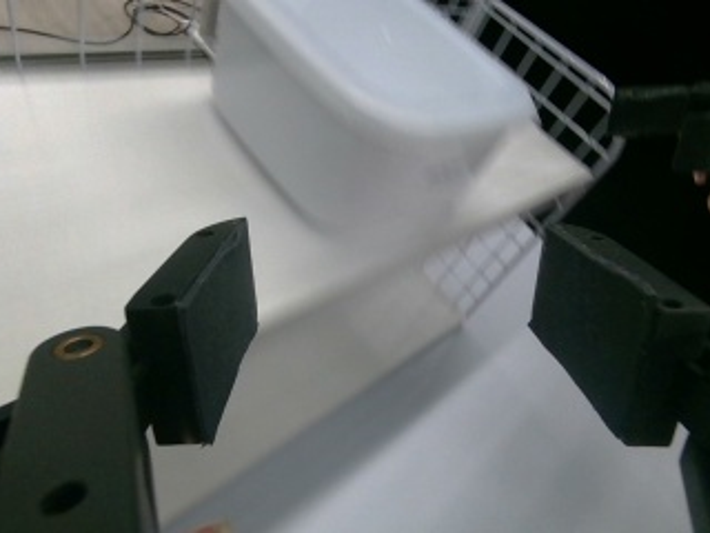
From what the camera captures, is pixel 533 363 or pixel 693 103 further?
pixel 533 363

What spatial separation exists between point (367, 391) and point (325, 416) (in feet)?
0.174

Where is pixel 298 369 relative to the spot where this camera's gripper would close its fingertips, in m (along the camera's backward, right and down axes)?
(-0.266, -0.050, 0.084)

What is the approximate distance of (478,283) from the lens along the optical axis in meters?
0.541

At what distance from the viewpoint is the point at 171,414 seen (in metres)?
0.079

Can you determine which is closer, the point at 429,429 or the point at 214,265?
the point at 214,265

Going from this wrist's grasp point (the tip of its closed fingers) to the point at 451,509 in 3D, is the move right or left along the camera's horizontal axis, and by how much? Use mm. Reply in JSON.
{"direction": "right", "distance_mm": 66}

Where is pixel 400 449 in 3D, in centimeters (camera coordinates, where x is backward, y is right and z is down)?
(-37.7, 3.6, 14.4)

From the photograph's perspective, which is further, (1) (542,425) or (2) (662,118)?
(1) (542,425)

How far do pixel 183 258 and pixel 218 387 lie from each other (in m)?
0.024

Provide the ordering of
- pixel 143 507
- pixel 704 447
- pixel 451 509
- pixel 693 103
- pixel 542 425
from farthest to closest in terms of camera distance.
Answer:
pixel 542 425, pixel 451 509, pixel 693 103, pixel 704 447, pixel 143 507

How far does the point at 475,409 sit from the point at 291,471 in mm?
179

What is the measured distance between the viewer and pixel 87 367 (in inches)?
2.67

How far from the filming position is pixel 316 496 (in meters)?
0.331

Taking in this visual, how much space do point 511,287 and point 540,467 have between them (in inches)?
8.26

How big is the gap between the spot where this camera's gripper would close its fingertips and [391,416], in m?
0.313

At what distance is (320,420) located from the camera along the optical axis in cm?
36.8

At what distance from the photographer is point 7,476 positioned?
5.1 centimetres

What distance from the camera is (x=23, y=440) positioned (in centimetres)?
5.6

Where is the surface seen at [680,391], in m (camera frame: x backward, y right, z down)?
(-0.076, 0.053, 0.020)

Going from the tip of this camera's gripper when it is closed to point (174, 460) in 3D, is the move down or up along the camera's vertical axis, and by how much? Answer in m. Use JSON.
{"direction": "down", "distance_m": 0.126}

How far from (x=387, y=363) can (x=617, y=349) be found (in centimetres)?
33.4

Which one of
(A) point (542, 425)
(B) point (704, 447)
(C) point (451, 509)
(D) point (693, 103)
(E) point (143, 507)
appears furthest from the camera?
(A) point (542, 425)

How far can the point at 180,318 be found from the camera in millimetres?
74

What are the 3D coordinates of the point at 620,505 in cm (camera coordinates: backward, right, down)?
(-41.8, 23.5, 21.1)

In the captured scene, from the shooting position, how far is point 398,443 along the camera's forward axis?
14.96 inches

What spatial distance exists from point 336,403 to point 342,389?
0.013 metres
